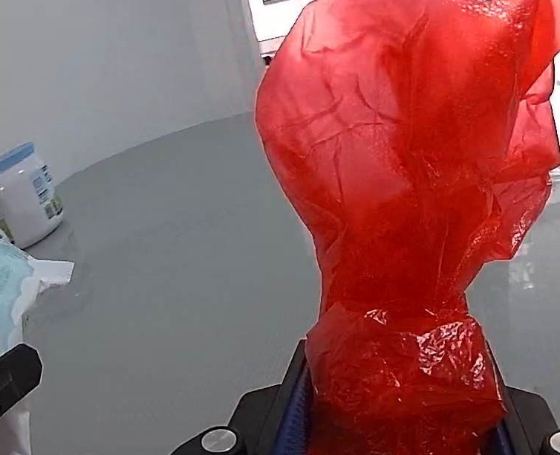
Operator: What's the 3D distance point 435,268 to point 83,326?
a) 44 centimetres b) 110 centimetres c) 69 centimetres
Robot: a
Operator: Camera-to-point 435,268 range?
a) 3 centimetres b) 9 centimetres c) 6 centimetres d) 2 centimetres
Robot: b
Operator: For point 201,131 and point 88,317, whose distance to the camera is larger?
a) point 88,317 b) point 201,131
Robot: b
